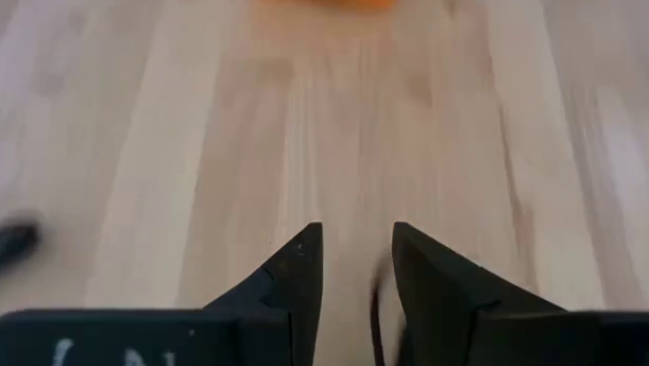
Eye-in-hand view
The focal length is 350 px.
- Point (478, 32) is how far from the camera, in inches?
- About 9.8 inches.
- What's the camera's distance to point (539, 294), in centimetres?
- I'd estimate 19.0 centimetres.
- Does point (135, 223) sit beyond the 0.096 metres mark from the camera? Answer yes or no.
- yes
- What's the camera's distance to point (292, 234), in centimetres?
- The camera is 19.2 centimetres from point (292, 234).
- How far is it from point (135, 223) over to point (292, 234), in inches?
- Approximately 3.4 inches.
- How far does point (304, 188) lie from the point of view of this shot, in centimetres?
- About 20.1 centimetres.
